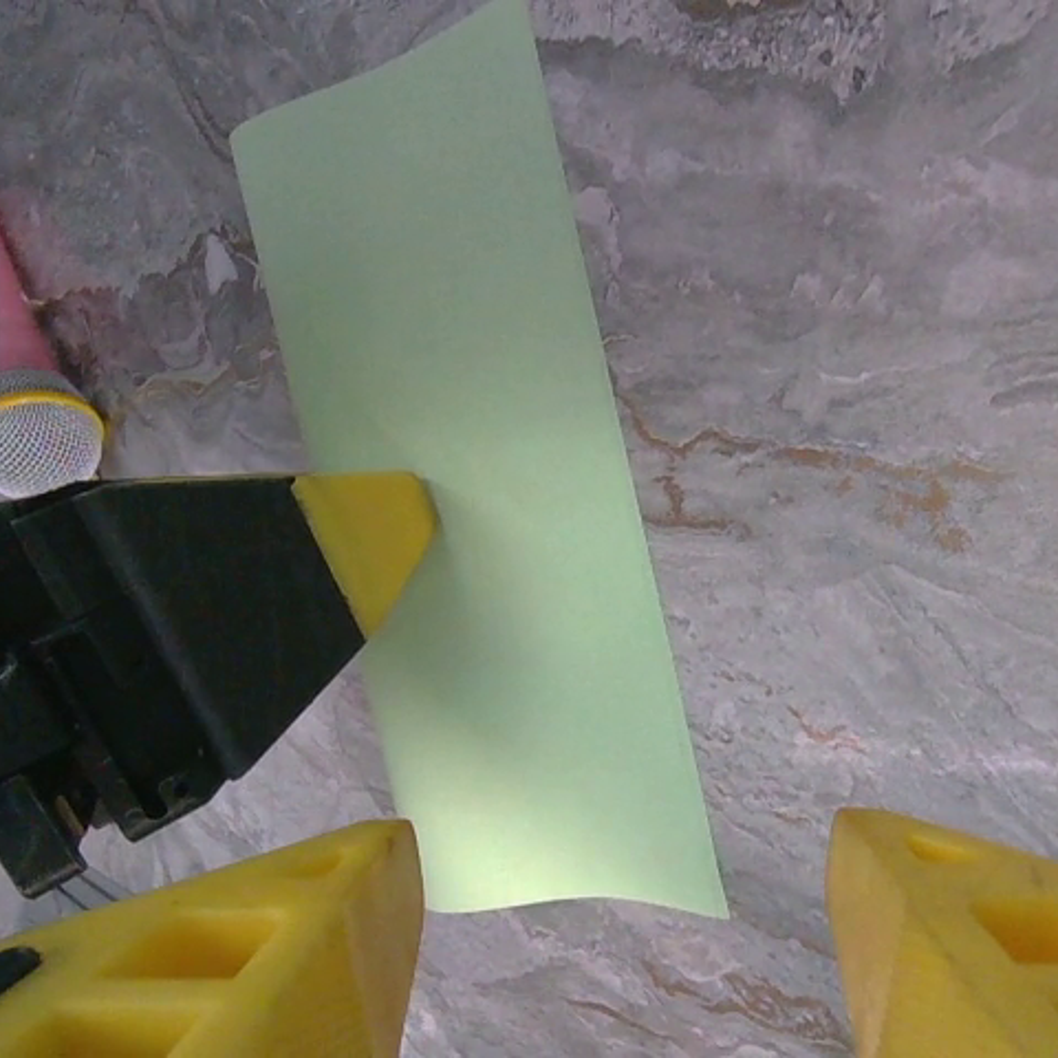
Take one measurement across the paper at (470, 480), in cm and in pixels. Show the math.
Physical size ~ 20.9 cm
Opposite edges: (378, 70), (564, 896)
Size in pixels = sqrt((564 - 378)**2 + (896 - 70)**2) = 847 px
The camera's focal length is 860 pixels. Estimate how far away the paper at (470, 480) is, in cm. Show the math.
Depth = focal length * physical size / size in pixels = 860 * 20.9 / 847 = 21.2 cm
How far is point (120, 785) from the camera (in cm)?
15.6
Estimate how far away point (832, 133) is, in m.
0.132
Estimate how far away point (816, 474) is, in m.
0.147
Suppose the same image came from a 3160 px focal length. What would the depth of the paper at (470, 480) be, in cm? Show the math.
Depth = focal length * physical size / size in pixels = 3160 * 20.9 / 847 = 78.0 cm
